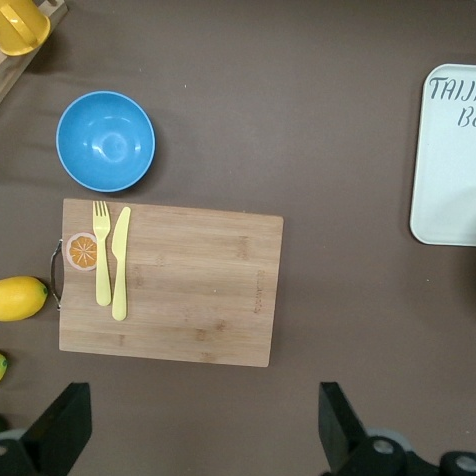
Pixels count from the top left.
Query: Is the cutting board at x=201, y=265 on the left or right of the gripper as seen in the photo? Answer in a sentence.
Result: To line up with the cutting board at x=201, y=265, the gripper must shift left.
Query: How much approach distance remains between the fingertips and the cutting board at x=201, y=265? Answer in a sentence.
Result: For the fingertips to be even with the cutting board at x=201, y=265, the arm must advance 0.425 m.
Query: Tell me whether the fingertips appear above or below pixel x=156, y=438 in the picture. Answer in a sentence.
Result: The fingertips appear above pixel x=156, y=438 in the picture.
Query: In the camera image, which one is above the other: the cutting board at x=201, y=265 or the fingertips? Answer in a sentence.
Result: The cutting board at x=201, y=265 appears above the fingertips in the camera image.
